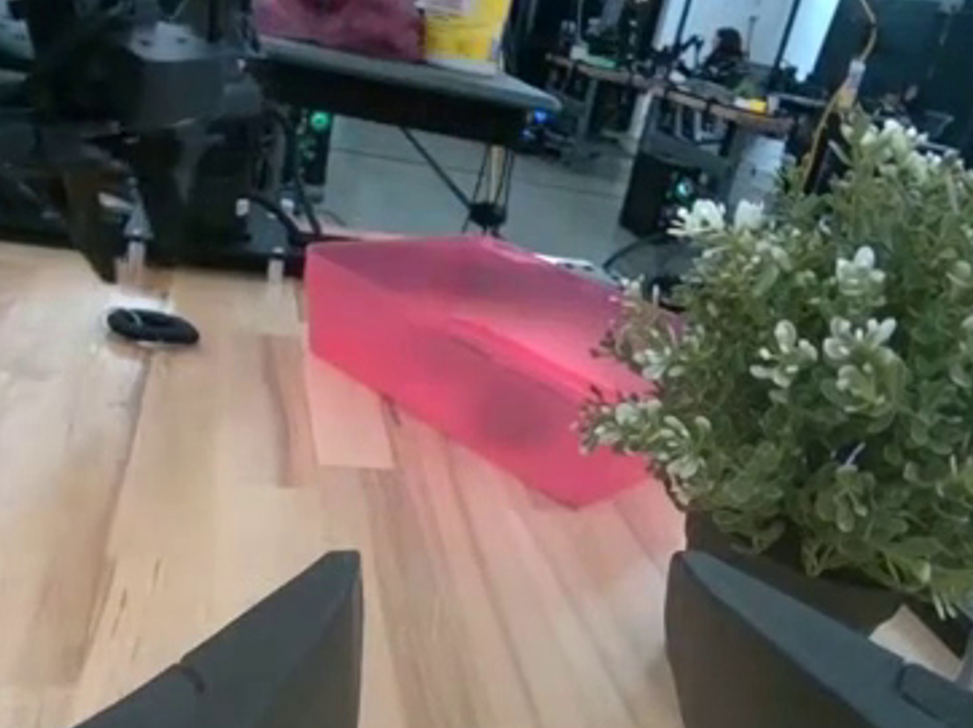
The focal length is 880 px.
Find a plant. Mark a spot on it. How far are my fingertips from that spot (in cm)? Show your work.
Where the fingertips would meet: pixel (524, 589), depth ≈ 10.9 cm
Plant: pixel (912, 417), depth ≈ 23.1 cm
Ahead = object depth - fingertip depth = 23.1 - 10.9 = 12.2 cm
Right of the fingertips ≈ 11.5 cm
Down from the fingertips ≈ -2.5 cm
Distance = √(ahead² + right² + down²) = √(12.2² + 11.5² + (-2.5)²) = 17.0 cm
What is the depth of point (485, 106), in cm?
103.4
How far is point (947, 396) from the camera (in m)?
0.23
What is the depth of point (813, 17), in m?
4.51
